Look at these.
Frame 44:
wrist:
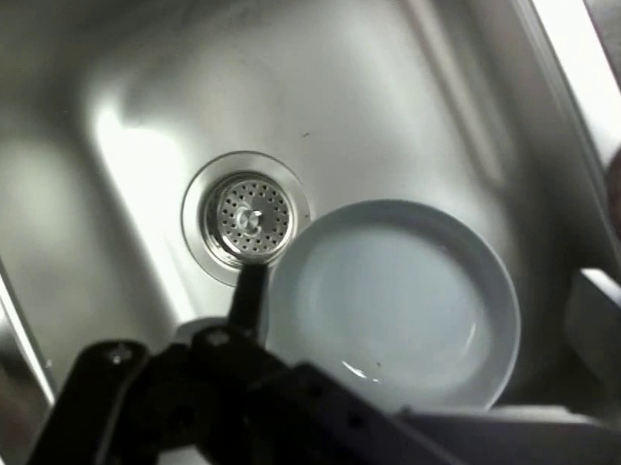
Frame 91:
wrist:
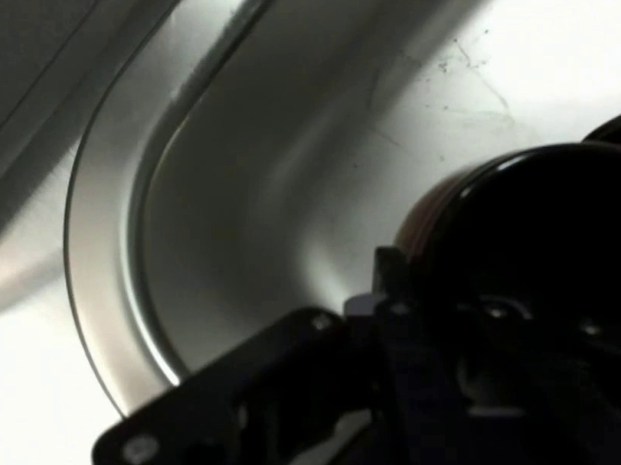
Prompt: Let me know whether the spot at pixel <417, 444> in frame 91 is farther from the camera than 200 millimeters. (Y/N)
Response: N

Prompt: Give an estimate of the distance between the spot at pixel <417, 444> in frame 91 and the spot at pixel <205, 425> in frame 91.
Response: 34 millimeters

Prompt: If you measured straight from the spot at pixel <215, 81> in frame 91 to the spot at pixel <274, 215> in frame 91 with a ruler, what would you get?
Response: 130 millimeters

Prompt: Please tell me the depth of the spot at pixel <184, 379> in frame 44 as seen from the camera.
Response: 112 millimeters

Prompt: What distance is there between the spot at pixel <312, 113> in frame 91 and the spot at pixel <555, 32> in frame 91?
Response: 148 millimeters

